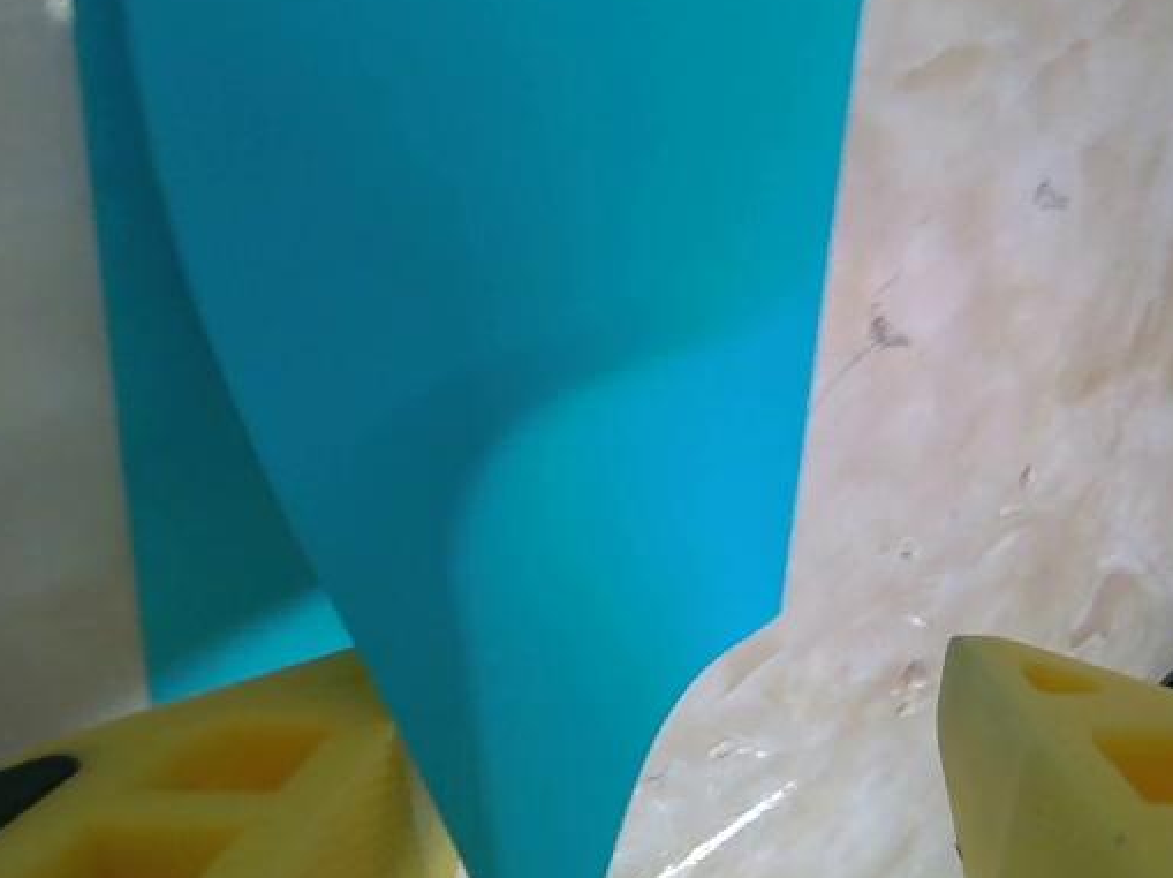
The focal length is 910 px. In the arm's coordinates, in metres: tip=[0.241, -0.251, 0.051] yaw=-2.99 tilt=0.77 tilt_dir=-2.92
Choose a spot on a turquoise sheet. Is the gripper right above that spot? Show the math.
Turquoise sheet: at (489, 56)
Spot straight below the gripper: (542, 541)
Gap right in the picture ≈ 0.000 m
Gap up in the picture ≈ 0.059 m
Picture right, in the arm's axes = (cos(yaw), sin(yaw)) = (cos(-2.99), sin(-2.99)) = (-0.989, -0.151)
Picture up, in the arm's axes = (-sin(yaw), cos(yaw)) = (0.151, -0.989)
Move = gap right × picture right + gap up × picture up = 0.000 × (-0.989, -0.151) + 0.059 × (0.151, -0.989) = (0.009, -0.058) m
Goal = tip + move = (0.241, -0.251) + (0.009, -0.058) = (0.250, -0.309) m
Length of the move = √(0.009² + (-0.058)²) = 0.059 m
Lined up (within 0.02 m)? 0.059 ≥ 0.02, so no
